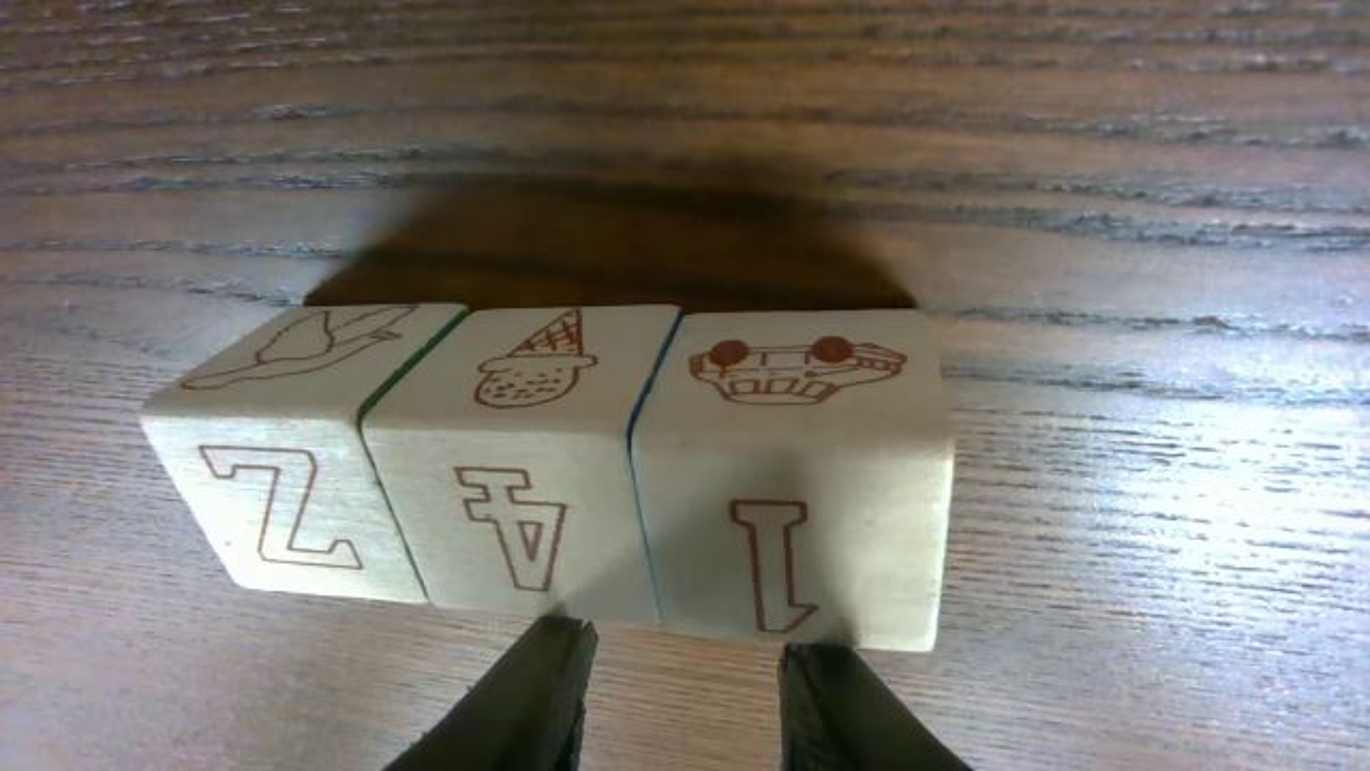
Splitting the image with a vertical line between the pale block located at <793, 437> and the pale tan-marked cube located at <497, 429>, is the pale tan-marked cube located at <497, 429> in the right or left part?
Left.

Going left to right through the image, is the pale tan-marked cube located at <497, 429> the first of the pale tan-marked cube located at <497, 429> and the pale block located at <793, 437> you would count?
Yes.

